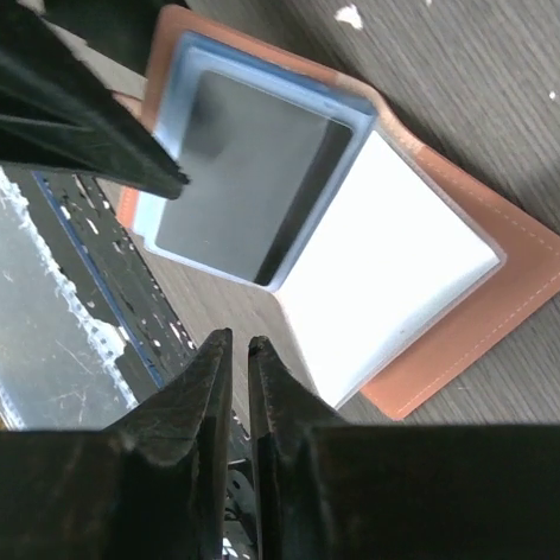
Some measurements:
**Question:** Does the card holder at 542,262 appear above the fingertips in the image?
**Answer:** Yes.

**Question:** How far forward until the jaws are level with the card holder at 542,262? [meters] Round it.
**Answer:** 0.02 m.

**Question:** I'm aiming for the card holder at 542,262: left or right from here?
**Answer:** Right.

